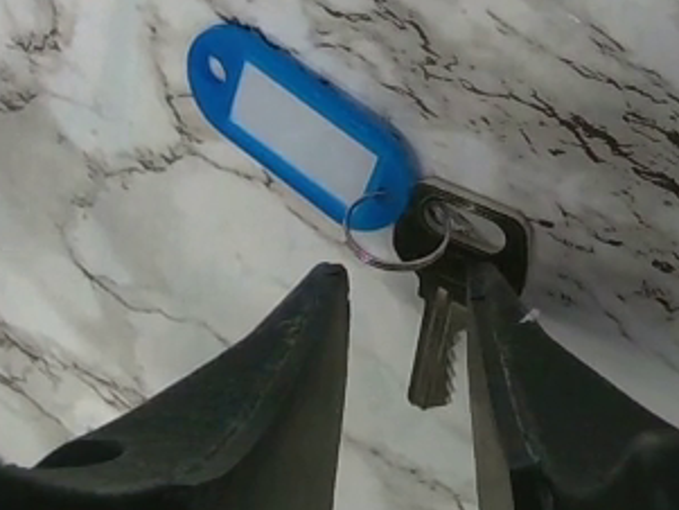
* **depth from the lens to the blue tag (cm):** 15.7
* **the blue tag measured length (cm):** 4.9
